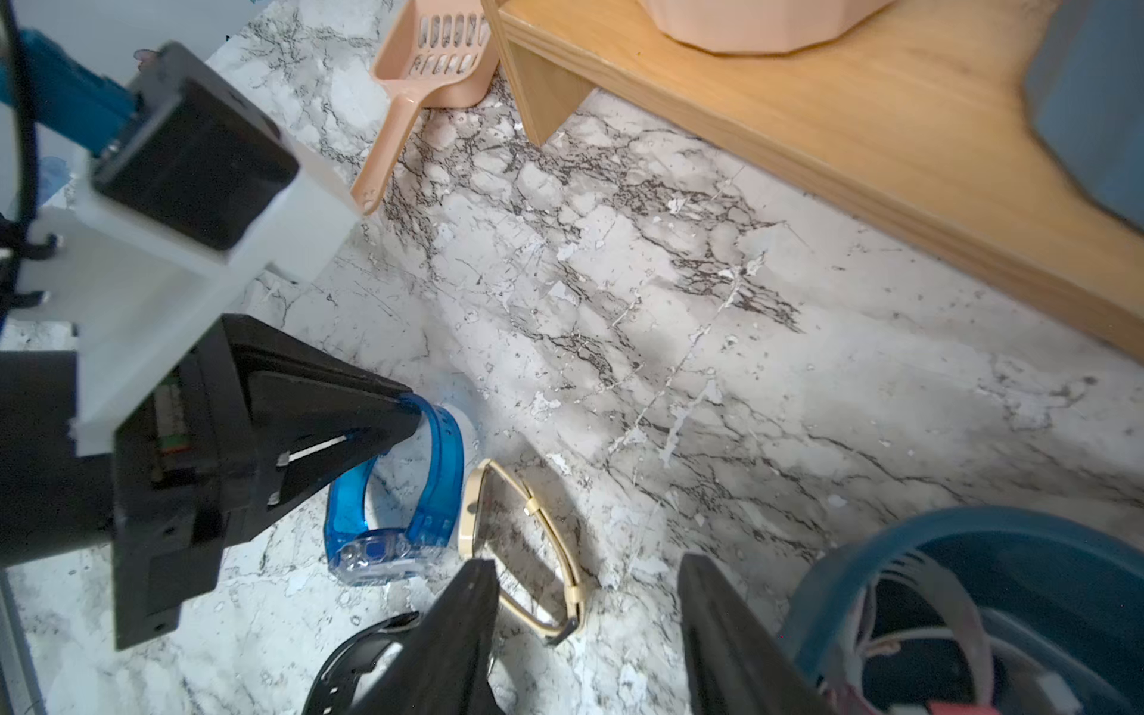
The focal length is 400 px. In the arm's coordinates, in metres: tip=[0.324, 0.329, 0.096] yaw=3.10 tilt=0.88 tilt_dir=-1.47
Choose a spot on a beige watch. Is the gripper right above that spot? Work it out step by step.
Beige watch: at (554, 634)
Where the gripper would land: (609, 562)
Gap right in the picture: about -0.022 m
Gap up in the picture: about -0.024 m
Picture right, in the arm's axes = (cos(yaw), sin(yaw)) = (cos(3.10), sin(3.10)) = (-0.999, 0.042)
Picture up, in the arm's axes = (-sin(yaw), cos(yaw)) = (-0.042, -0.999)
Move = gap right * picture right + gap up * picture up = -0.022 * (-0.999, 0.042) + (-0.024) * (-0.042, -0.999) = (0.023, 0.023) m
Target = tip + move = (0.324, 0.329) + (0.023, 0.023) = (0.347, 0.352) m
Length of the move = sqrt(0.023^2 + 0.023^2) = 0.033 m
Lined up (within 0.02 m)? 0.033 >= 0.02, so no
